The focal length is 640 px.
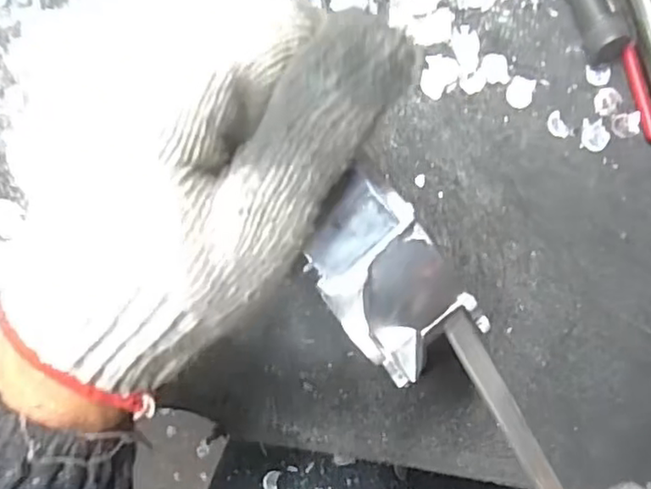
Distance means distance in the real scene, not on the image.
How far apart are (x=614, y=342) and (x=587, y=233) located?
0.06 meters

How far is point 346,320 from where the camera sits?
0.21m

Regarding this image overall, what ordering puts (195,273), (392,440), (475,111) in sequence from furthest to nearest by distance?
(475,111) → (392,440) → (195,273)

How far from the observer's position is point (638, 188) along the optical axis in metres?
0.34

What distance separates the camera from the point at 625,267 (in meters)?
0.33

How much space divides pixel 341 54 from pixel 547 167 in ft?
0.72

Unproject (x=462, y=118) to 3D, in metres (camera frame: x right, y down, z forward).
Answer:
(0.079, -0.069, 0.364)

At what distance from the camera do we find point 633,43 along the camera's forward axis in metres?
0.36

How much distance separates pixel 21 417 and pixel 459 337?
140mm

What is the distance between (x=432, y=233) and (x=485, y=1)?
14.1 centimetres

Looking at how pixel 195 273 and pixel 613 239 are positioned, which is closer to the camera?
pixel 195 273

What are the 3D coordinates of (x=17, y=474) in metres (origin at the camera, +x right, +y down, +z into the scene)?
(-0.094, 0.073, 0.210)

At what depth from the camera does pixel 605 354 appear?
0.32 m

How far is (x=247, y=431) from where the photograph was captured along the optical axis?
1.067 feet

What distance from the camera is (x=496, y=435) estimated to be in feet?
1.03

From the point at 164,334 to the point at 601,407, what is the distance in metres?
0.23

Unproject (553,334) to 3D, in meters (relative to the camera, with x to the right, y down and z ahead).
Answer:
(0.124, 0.049, 0.326)

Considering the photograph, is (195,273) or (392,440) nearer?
(195,273)

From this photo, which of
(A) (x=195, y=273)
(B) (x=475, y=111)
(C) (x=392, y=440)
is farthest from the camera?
(B) (x=475, y=111)

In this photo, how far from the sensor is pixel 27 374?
0.22 metres

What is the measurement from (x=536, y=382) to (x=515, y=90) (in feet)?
0.54

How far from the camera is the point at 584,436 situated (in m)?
0.31

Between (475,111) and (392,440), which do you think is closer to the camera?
(392,440)
